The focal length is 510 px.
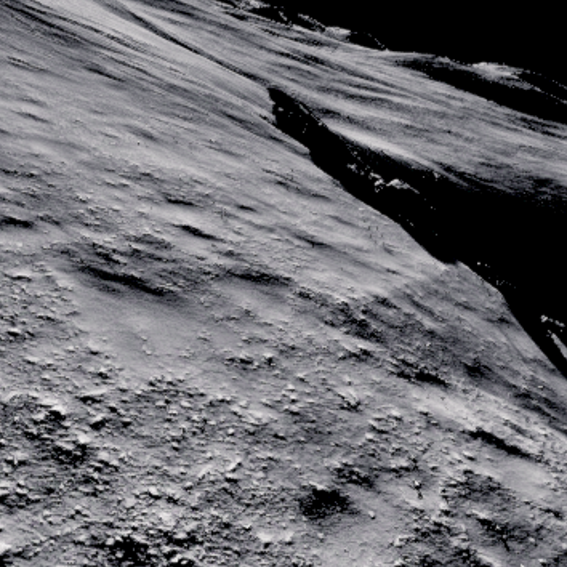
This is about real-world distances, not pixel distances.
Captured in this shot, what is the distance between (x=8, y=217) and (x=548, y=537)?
566 cm

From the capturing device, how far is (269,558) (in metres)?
2.91

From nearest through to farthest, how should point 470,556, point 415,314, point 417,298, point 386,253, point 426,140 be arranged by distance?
point 470,556 < point 415,314 < point 417,298 < point 386,253 < point 426,140

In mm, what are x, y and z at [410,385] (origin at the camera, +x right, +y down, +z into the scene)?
(1212, 1021, 5312)

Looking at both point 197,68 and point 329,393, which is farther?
point 197,68

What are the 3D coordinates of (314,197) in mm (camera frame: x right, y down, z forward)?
(538, -1693, 10716)

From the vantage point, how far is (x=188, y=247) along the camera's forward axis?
242 inches

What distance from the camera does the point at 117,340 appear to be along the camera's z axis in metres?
4.07

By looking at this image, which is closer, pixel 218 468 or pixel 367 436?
pixel 218 468

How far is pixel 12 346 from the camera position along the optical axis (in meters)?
3.51

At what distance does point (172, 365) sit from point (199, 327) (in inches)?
28.1

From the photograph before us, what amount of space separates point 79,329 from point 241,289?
2117mm

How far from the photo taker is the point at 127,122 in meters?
10.3

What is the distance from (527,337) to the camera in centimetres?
941

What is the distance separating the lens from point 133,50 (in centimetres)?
1925

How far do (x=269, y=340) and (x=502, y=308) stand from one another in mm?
6352

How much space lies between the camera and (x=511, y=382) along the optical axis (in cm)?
743

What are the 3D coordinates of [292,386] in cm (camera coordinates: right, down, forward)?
(5, 90, 448)

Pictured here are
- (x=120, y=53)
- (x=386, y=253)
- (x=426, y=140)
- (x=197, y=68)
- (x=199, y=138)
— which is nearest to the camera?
(x=386, y=253)

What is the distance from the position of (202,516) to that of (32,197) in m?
4.48

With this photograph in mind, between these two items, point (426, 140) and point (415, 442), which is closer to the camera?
point (415, 442)

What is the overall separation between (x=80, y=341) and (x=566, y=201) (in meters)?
85.3

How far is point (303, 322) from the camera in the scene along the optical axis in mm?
5585
